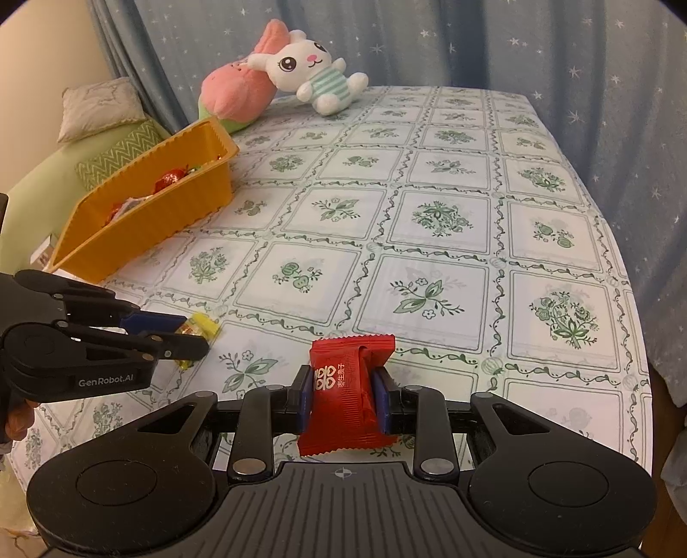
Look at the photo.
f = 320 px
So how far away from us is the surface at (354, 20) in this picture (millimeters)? about 551 millimeters
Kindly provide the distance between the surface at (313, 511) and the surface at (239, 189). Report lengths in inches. about 15.0 inches
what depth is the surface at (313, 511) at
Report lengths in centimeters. about 4.6 centimeters
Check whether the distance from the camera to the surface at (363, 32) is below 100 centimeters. yes
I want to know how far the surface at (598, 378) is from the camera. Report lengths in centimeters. about 14.7 centimeters
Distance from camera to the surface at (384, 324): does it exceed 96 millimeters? yes
